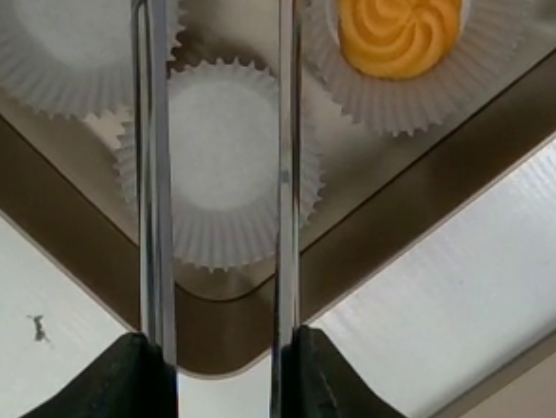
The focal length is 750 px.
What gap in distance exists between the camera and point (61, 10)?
250 mm

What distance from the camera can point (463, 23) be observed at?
0.833 ft

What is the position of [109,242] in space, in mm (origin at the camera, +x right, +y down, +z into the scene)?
(-61, 12, 268)

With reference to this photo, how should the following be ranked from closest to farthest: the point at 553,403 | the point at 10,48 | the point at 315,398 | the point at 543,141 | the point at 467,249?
the point at 315,398 < the point at 543,141 < the point at 10,48 < the point at 467,249 < the point at 553,403

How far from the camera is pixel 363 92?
25.1 centimetres

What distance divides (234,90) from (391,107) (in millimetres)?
53

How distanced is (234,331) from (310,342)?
0.14 meters

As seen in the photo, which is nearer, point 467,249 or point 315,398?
point 315,398

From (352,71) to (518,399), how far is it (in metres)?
0.16

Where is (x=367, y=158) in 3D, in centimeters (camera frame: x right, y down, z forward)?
(3.2, -1.8, 27.6)

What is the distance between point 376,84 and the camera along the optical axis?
0.26m

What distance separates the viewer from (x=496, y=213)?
287 mm

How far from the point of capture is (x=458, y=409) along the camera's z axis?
313 millimetres

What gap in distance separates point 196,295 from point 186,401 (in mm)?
54

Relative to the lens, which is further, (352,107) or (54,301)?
(54,301)

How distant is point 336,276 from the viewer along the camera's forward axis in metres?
0.25

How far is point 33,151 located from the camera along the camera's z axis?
0.881ft

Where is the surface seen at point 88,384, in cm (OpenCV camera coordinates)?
(-2.8, 2.6, 10.9)

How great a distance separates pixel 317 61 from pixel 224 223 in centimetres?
6.5

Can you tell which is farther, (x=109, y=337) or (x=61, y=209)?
(x=109, y=337)

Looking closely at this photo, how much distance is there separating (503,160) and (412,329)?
0.336 ft

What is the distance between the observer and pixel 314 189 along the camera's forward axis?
0.26 meters

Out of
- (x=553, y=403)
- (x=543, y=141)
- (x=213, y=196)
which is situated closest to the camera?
(x=543, y=141)
